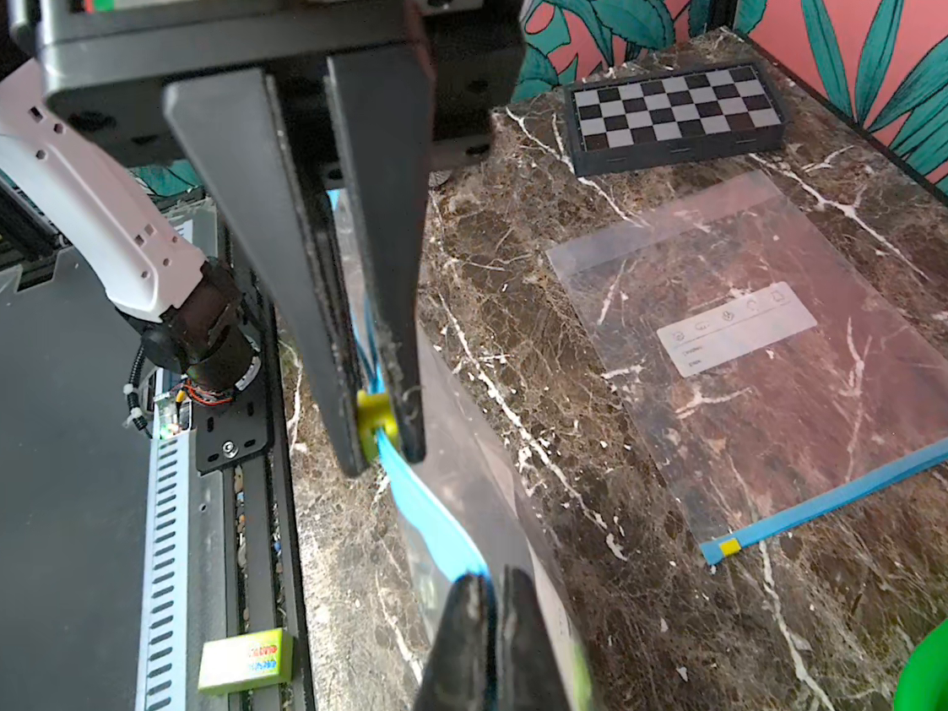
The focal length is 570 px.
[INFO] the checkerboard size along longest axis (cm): 24.2
